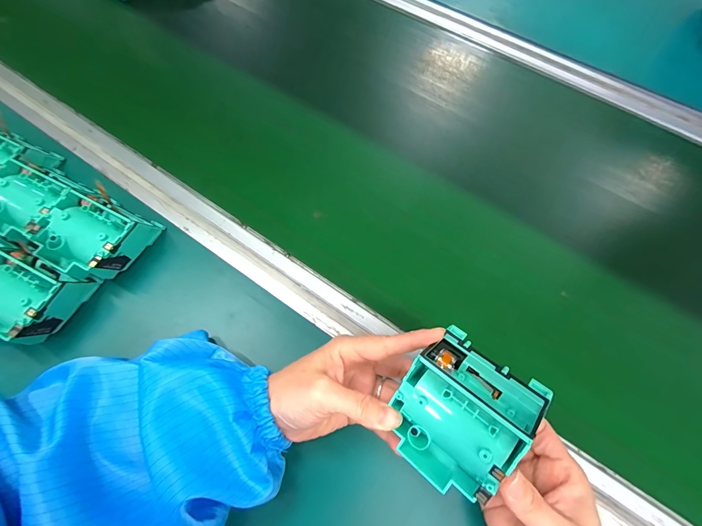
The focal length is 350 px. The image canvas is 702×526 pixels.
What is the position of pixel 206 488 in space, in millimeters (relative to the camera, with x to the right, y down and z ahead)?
(-84, 132, 203)

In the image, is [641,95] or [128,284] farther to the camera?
[641,95]

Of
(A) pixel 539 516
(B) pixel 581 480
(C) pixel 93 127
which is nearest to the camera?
(A) pixel 539 516

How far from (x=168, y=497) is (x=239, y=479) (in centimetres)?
4.4

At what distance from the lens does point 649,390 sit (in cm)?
63.1

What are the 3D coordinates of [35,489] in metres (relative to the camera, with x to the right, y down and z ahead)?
(-0.175, 0.125, 0.193)

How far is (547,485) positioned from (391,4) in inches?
24.12

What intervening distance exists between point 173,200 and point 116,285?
0.328ft

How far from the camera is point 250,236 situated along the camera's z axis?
13.93 inches

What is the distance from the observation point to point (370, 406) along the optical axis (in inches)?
8.64

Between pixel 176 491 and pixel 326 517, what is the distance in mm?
126

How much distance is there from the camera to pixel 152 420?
21.0 cm

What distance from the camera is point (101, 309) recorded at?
33.2 cm

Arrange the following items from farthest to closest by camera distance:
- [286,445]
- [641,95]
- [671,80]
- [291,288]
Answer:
1. [671,80]
2. [641,95]
3. [291,288]
4. [286,445]

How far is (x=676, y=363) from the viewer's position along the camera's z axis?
24.72 inches

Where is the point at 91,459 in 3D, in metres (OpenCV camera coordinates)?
(-0.166, 0.126, 0.223)

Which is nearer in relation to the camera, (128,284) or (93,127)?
(128,284)

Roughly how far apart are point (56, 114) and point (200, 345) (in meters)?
0.37

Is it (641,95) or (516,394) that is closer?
(516,394)

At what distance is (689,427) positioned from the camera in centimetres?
57.0

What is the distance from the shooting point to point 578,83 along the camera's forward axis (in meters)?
0.47

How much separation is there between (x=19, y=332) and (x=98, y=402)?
0.11 m

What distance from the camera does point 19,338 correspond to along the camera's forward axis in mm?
278
